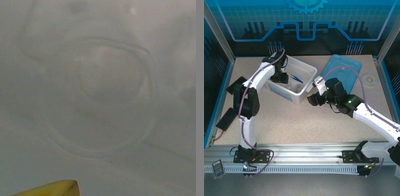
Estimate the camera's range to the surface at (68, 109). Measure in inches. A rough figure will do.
about 8 in

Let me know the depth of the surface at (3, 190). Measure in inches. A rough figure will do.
about 9 in

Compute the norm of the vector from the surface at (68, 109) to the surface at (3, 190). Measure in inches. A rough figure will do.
about 3 in

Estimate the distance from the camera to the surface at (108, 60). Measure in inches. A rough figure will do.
about 7 in

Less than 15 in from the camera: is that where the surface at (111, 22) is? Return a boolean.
true

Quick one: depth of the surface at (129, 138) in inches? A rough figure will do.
about 8 in

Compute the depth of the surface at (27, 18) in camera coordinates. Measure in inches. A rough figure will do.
about 7 in

